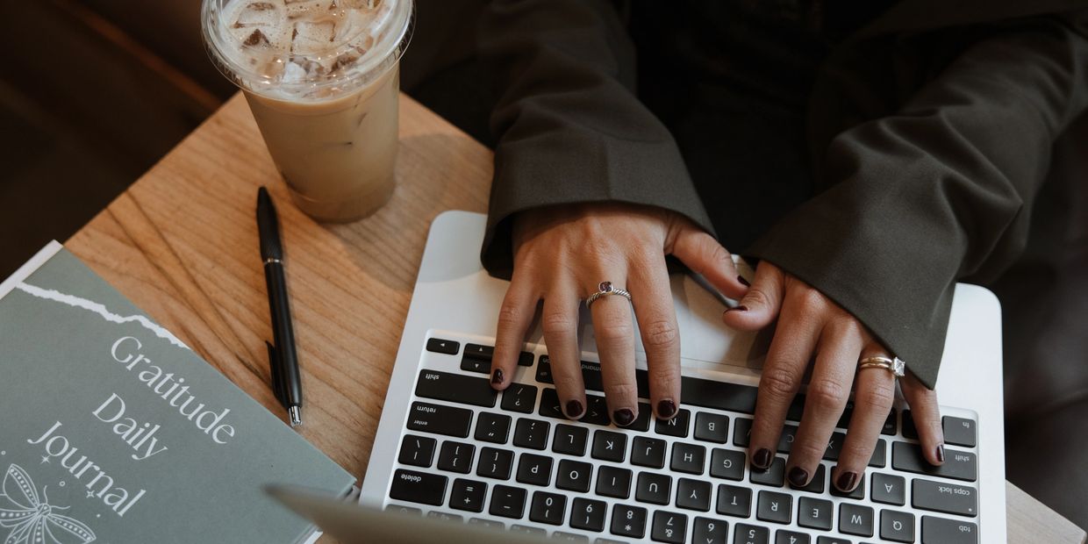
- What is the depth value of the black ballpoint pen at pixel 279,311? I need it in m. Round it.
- 0.54 meters
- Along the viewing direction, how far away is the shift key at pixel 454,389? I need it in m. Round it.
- 0.52 meters
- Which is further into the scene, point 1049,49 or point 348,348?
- point 1049,49
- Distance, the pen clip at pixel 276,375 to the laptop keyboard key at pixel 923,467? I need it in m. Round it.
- 0.33 meters
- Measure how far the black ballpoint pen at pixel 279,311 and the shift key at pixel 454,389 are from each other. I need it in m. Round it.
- 0.11 meters
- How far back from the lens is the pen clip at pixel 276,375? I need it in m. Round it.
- 0.53 meters
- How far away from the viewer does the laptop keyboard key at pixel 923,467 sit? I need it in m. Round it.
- 0.50 meters
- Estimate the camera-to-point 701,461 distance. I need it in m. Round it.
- 0.50 meters
